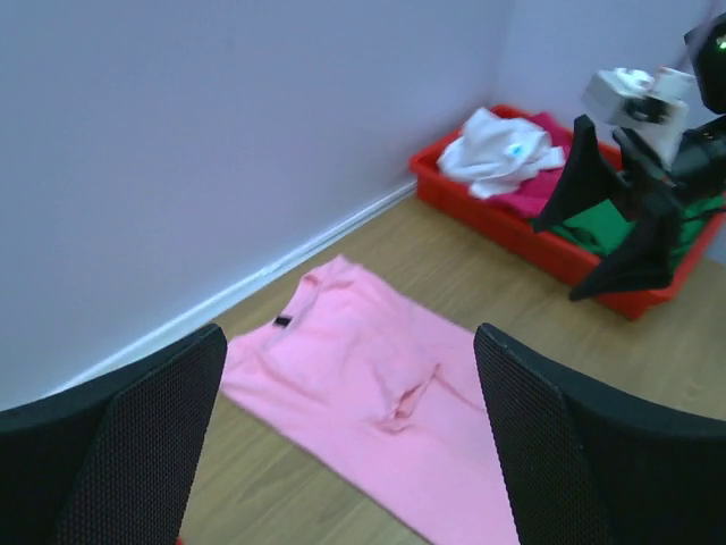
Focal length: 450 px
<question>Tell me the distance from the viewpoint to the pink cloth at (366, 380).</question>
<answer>55.4 centimeters</answer>
